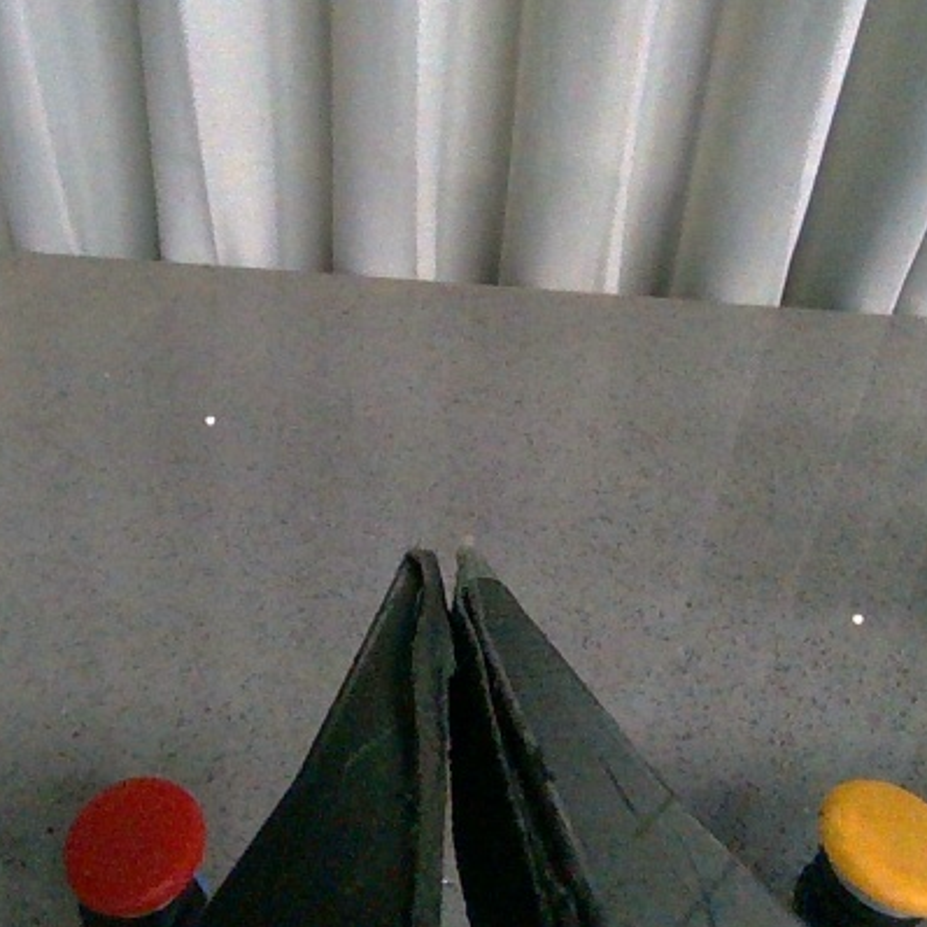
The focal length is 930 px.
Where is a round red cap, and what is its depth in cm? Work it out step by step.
Position in the image: (136, 846)
Endpoints: (66, 847), (203, 847)
Size in the image = 203 - 66 = 137 px
Real size ≈ 3.7 cm
Depth = focal length * real size / size in the image = 930 * 3.7 / 137 = 25.1 cm
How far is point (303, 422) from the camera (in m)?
0.551
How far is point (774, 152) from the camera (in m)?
0.600
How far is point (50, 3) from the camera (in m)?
0.628
